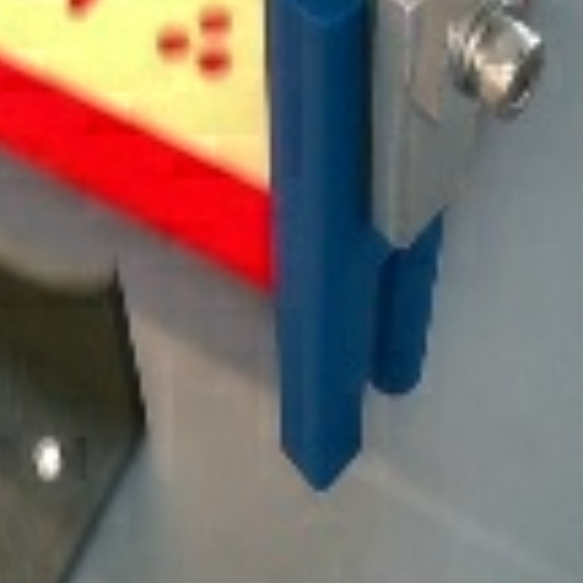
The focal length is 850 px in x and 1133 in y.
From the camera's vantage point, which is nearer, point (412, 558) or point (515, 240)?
point (412, 558)

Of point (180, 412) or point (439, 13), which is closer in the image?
point (439, 13)

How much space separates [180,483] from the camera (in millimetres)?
325

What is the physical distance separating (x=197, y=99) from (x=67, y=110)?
59mm

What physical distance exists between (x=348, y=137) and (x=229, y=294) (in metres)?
0.24

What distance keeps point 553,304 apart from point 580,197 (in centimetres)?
5.4

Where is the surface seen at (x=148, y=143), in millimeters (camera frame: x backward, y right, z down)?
(-352, -59, -46)

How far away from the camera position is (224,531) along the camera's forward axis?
31.5 centimetres

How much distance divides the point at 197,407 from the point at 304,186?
0.21 m

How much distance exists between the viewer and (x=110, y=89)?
0.36m

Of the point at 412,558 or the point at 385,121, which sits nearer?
the point at 385,121

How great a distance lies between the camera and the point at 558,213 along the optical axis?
39.0 centimetres

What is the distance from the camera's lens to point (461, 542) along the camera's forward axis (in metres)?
0.31

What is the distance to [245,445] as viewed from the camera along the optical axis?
332 mm

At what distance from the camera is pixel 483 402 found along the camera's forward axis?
1.120 feet

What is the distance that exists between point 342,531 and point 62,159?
0.605 feet

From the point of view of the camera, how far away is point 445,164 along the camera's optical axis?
136mm

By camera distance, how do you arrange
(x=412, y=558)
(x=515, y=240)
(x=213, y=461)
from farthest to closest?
(x=515, y=240) → (x=213, y=461) → (x=412, y=558)

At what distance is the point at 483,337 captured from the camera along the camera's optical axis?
0.36 meters

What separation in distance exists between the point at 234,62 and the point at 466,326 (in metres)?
0.13

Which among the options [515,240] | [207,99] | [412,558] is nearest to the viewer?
[412,558]

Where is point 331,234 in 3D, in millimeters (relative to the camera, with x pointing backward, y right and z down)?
(-146, 7, -7)

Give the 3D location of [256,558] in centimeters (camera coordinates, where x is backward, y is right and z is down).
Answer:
(-30.9, -1.3, 7.4)
